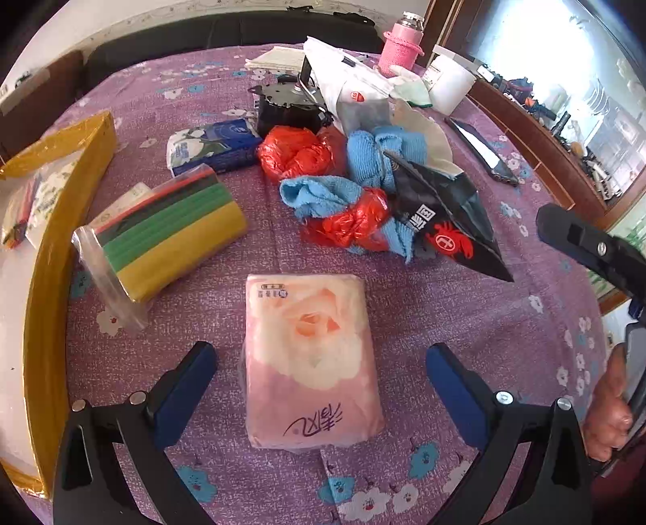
Which of the spot at pixel (288, 139) or the spot at pixel (247, 64) is the shorter distance from the camera? Return JSON. -> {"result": "spot at pixel (288, 139)"}
I'd like the distance from the camera to the spot at pixel (471, 380). (in millimeters) Return JSON. -> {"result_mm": 74}
which is nearer, the spot at pixel (286, 337) or the spot at pixel (146, 418)
Return JSON. -> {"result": "spot at pixel (146, 418)"}
depth of the spot at pixel (403, 288)
(in millimeters) Return JSON. -> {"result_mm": 150}
What's the distance from my viewpoint to the spot at pixel (423, 141)? (in millimeters) Return JSON. -> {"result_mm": 148}
Distance, the spot at pixel (471, 380) to the spot at pixel (288, 139)? (in millimeters) Return JSON. -> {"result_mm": 171}
